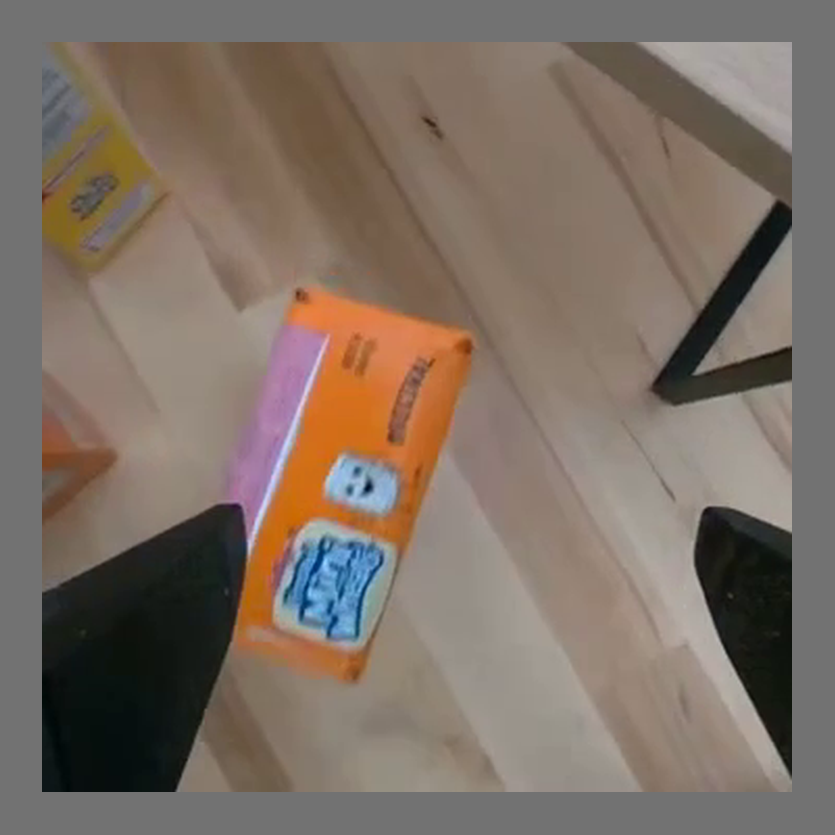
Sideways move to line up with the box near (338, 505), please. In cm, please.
2.6 cm left.
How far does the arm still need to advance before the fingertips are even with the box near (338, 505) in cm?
3.4 cm.
